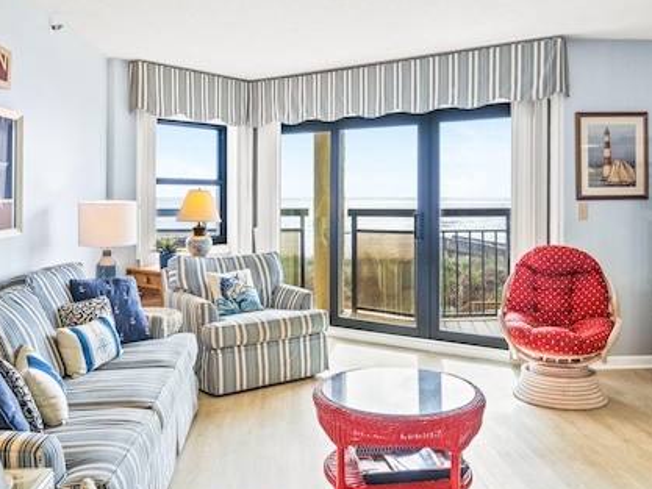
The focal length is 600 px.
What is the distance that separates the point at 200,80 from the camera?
5.48m

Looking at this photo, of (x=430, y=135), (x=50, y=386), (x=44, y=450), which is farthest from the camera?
(x=430, y=135)

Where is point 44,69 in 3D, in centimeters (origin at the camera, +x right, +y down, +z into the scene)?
(-179, -111, 374)

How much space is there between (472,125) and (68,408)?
12.7 ft

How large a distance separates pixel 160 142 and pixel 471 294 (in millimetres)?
3135

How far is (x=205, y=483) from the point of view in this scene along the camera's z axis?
2.76 metres

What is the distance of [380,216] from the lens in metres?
5.54

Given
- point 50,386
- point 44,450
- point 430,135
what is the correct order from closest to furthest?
point 44,450
point 50,386
point 430,135

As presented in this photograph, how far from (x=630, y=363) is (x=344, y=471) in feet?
10.2

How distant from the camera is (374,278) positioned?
18.6 ft

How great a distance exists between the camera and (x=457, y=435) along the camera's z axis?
7.98 ft

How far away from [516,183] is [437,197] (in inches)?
28.5

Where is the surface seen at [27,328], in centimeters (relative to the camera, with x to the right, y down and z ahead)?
(-132, 37, 265)

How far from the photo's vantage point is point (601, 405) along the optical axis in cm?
383

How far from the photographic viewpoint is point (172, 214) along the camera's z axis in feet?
18.4

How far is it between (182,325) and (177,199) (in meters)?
1.87

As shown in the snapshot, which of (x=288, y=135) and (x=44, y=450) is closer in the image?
(x=44, y=450)

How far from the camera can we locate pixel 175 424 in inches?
115

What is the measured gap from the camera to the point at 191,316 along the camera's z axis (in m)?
4.06

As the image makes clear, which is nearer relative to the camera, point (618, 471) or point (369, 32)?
point (618, 471)

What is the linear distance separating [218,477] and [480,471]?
1.24m

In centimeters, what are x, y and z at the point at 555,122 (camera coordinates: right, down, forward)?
(175, -93, 459)

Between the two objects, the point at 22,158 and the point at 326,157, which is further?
the point at 326,157
